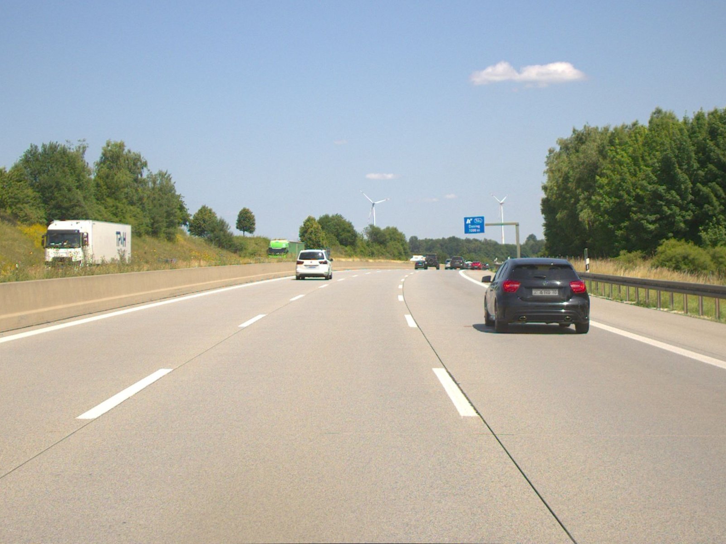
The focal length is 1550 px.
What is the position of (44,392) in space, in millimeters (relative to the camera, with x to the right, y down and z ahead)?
(-3370, 1271, 16446)

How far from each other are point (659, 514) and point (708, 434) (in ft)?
14.3

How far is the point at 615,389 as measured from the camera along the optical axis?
1733 cm

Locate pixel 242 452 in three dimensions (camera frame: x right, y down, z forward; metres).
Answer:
(-0.91, 1.35, 11.73)

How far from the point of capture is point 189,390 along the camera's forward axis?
663 inches

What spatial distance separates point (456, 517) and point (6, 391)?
8829 mm

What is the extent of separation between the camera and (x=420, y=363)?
69.0 feet

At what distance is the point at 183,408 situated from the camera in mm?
14915

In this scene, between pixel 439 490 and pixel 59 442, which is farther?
pixel 59 442

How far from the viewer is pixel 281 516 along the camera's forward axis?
896 centimetres

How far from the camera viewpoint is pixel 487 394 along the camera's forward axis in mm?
16632

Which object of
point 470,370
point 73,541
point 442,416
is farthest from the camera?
point 470,370

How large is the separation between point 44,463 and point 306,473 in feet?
6.23

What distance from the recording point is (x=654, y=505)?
371 inches

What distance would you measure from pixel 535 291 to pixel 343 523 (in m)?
19.2

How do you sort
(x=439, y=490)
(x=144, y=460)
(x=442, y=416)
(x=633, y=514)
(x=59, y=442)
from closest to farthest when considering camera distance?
(x=633, y=514) → (x=439, y=490) → (x=144, y=460) → (x=59, y=442) → (x=442, y=416)

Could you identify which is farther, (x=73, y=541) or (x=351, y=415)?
(x=351, y=415)

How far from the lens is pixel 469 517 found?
29.2 ft

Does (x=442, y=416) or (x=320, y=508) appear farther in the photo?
(x=442, y=416)

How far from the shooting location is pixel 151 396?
1615 centimetres

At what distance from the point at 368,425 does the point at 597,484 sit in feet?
12.3

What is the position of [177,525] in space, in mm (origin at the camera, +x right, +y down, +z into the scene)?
(-1023, 1387, 8560)

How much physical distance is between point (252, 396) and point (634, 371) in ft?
19.5
